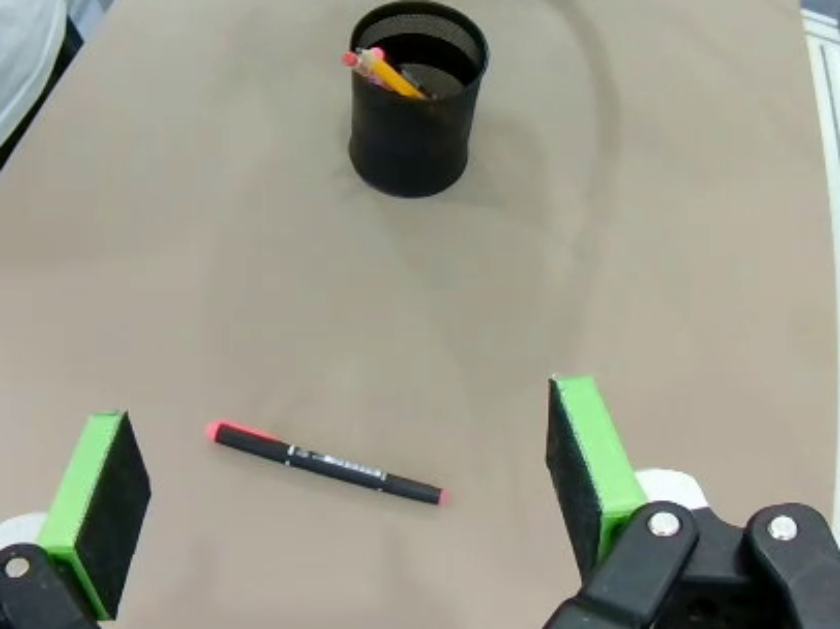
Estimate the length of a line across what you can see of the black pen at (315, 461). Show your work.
True size ≈ 13.4 cm
Edge pixels: (210, 429), (441, 501)
Size in the image = √((441 − 210)² + (501 − 429)²) = 242 px
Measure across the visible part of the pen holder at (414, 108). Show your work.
True size ≈ 12.6 cm
Edge pixels: (418, 1), (418, 195)
Size in the image = 195 − 1 = 194 px
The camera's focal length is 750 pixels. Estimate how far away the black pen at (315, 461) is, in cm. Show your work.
Distance = focal length × true size ÷ size in the image = 750 × 13.4 ÷ 242 = 41.5 cm
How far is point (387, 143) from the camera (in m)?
0.457
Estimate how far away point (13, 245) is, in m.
0.484
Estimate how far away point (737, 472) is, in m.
0.385
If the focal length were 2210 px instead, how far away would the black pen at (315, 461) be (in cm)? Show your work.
Distance = focal length × true size ÷ size in the image = 2210 × 13.4 ÷ 242 = 122.4 cm
